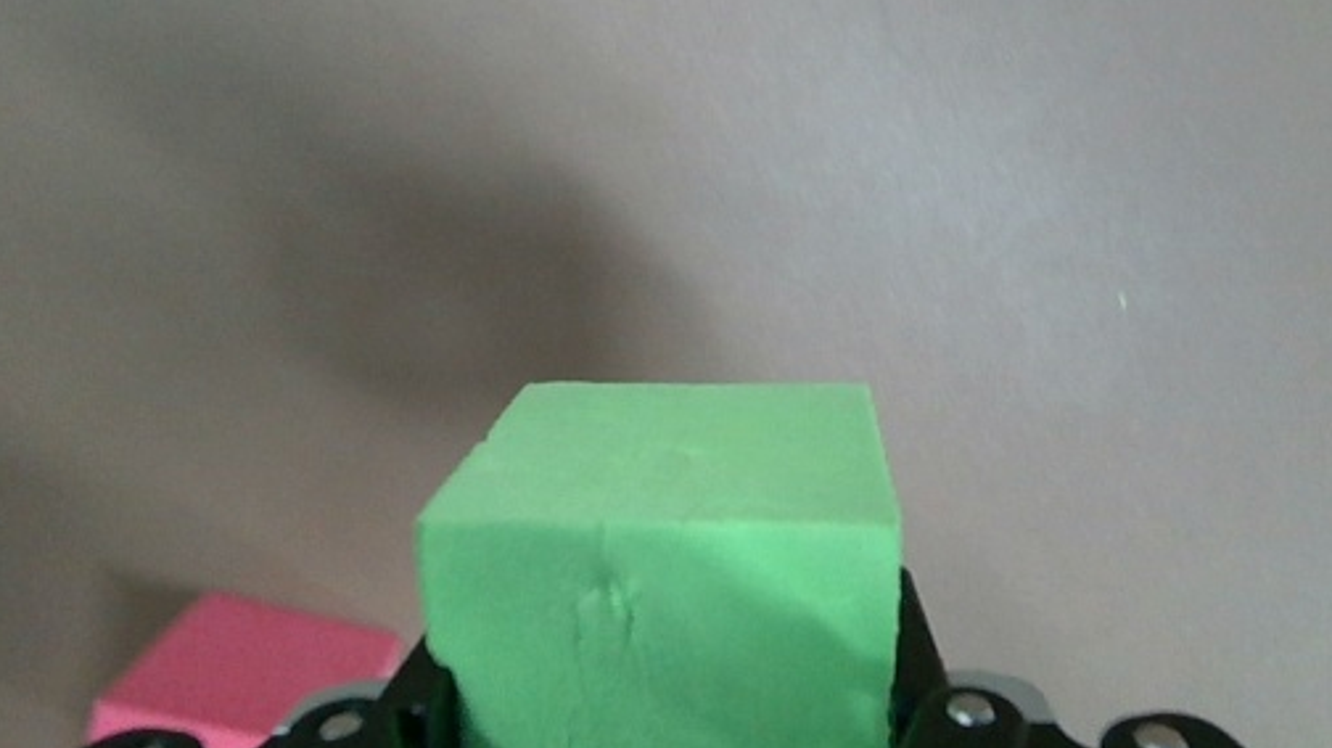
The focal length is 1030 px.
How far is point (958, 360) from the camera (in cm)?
30.3
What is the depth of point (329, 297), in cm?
29.0
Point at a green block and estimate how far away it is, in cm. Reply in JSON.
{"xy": [662, 564], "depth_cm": 12.2}
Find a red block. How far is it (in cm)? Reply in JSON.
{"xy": [233, 662], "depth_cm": 26.8}
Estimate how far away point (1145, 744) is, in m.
0.105
